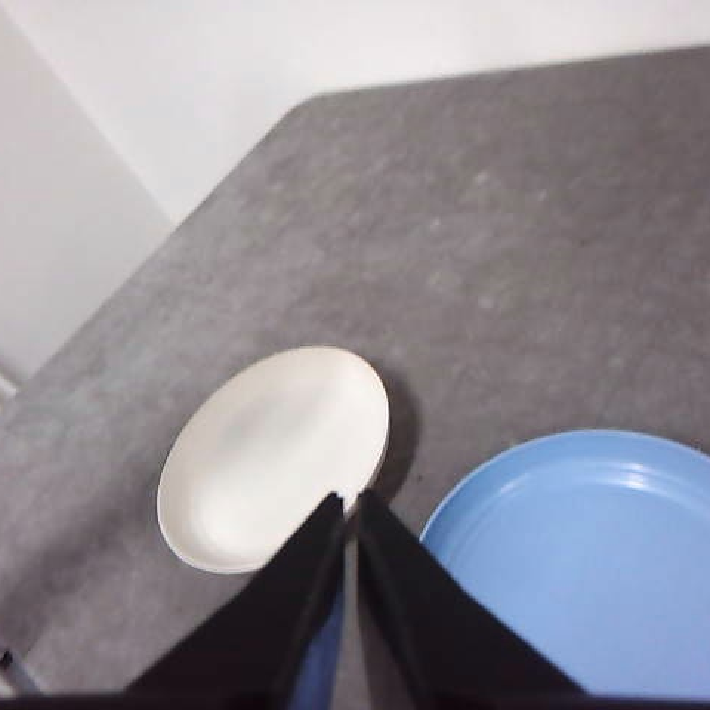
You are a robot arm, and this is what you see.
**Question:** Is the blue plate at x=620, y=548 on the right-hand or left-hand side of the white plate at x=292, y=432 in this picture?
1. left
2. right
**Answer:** 2

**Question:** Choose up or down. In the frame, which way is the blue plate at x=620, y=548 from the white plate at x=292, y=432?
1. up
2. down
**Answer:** 2

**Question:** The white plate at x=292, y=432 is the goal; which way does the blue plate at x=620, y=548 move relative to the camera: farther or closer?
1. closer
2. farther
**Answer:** 2

